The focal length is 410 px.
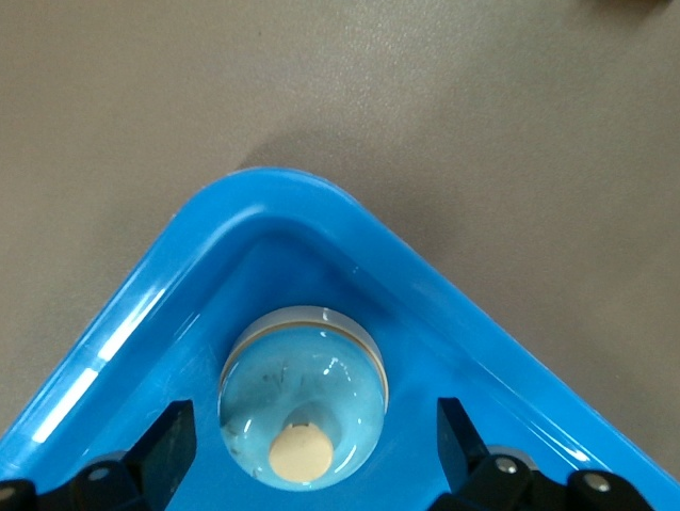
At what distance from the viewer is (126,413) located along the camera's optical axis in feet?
0.55

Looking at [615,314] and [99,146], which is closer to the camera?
[99,146]

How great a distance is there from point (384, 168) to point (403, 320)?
0.194 feet

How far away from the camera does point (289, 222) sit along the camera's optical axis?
0.422 ft

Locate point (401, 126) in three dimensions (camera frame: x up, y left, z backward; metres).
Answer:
(0.046, -0.022, -0.148)

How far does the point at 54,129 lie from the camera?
14.5 centimetres

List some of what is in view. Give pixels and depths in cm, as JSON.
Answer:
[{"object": "blue tray", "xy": [320, 218], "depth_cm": 12.4}, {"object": "light-blue bell", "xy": [303, 409], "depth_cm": 12.9}]

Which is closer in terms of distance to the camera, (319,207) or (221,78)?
(319,207)

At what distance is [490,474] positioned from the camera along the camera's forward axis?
0.10 m

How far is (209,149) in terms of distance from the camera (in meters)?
0.15

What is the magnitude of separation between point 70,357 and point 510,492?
5.10 inches

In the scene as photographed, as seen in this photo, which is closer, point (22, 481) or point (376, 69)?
point (22, 481)

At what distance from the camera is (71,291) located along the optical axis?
15.9cm

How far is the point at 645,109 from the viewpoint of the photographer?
0.15 meters

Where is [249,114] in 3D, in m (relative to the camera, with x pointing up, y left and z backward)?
(0.050, 0.032, -0.146)

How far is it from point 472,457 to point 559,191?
0.335ft

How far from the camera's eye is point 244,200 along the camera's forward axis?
121 millimetres

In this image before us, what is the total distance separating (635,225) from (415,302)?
0.329ft
